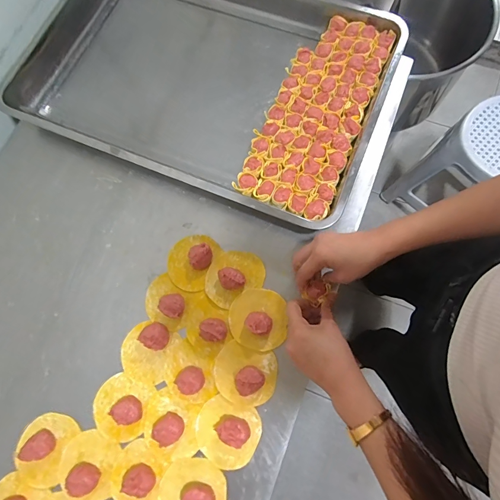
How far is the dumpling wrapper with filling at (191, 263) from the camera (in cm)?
48.4
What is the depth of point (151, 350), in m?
0.440
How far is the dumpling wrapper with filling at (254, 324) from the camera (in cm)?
45.8
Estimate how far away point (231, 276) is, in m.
0.462
